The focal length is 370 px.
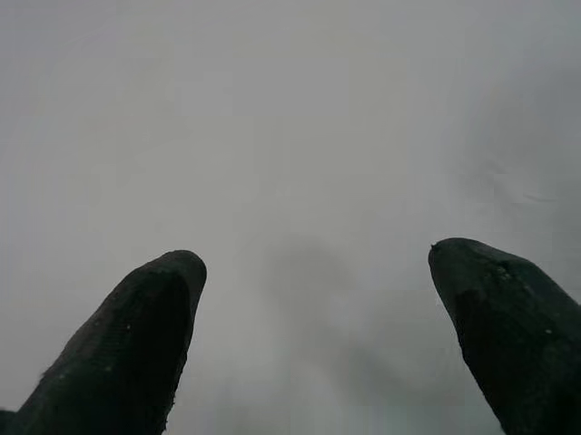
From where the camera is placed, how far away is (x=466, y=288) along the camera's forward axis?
79 mm

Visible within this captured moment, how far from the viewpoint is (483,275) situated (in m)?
0.074

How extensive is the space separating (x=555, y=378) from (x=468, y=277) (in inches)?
0.96

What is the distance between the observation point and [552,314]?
0.061 meters

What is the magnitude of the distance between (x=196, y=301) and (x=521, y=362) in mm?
70

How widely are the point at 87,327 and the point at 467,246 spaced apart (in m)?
0.078

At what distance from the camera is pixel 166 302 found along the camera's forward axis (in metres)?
0.074

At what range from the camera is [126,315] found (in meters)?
0.065

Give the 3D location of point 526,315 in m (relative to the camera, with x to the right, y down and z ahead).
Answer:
(0.041, 0.017, 0.064)

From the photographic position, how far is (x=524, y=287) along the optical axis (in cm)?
6.6

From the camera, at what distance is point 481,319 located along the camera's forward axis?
74 mm

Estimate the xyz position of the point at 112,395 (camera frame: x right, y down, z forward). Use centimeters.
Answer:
(-2.8, 2.8, 5.7)

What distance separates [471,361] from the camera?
78mm

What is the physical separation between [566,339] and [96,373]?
0.243 ft

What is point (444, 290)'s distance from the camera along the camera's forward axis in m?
0.090

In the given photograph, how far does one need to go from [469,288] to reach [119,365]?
0.069 meters

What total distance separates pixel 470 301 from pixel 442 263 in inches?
0.57

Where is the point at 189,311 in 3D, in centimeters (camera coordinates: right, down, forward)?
(-2.4, 2.2, 8.6)
